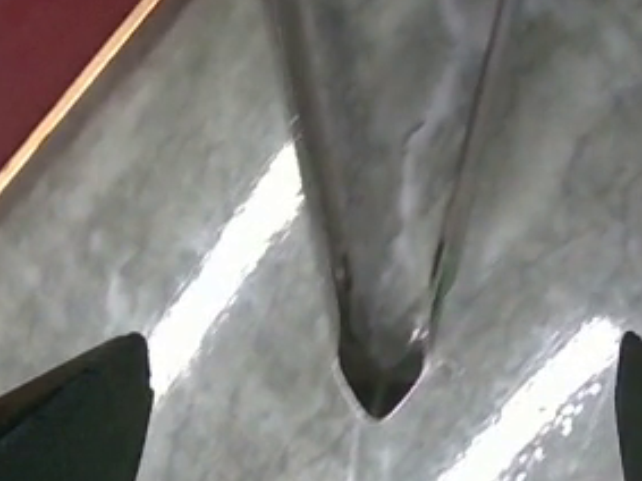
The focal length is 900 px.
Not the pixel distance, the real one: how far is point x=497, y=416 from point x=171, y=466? Roughly 87 mm.
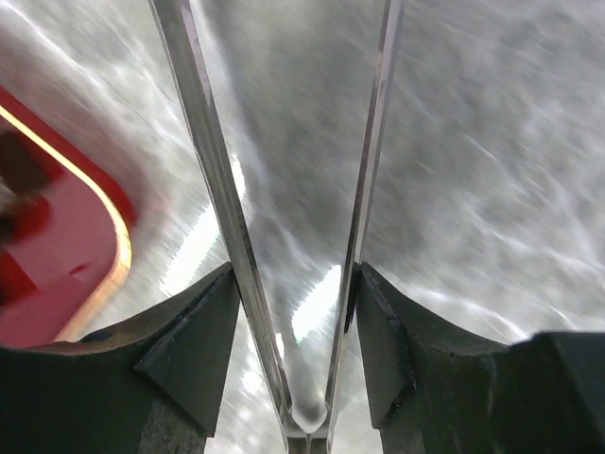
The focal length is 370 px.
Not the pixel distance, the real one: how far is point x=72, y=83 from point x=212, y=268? Roughly 87 mm.
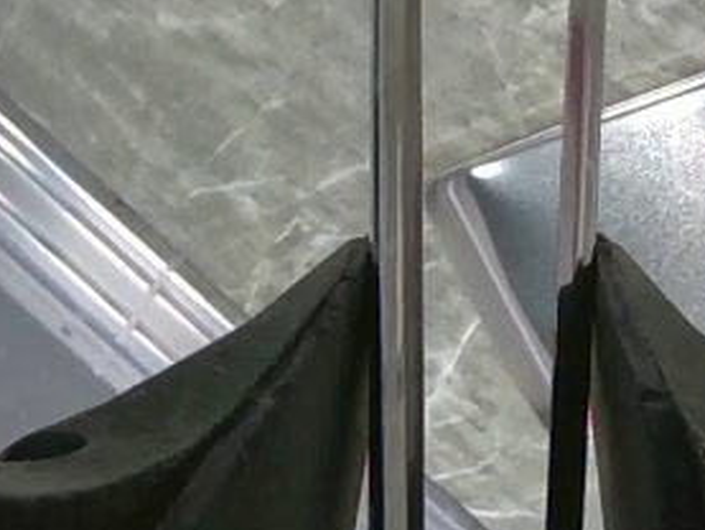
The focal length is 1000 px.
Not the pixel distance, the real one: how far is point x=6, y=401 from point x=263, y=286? Roughly 205 mm.
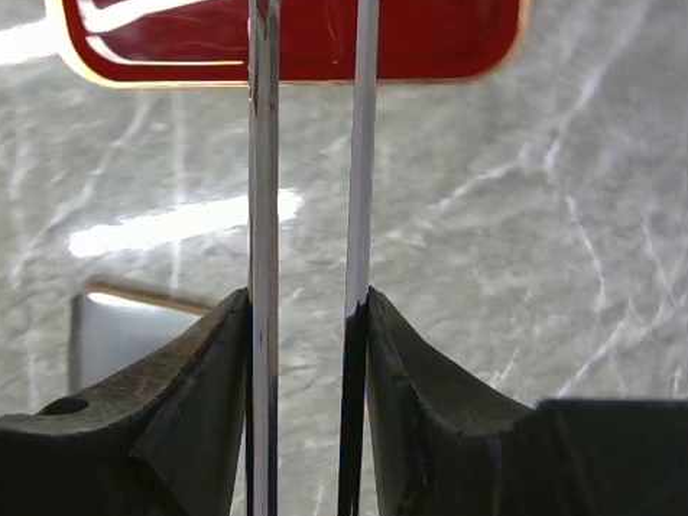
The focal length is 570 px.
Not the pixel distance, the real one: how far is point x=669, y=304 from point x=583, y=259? Roughly 67 mm.
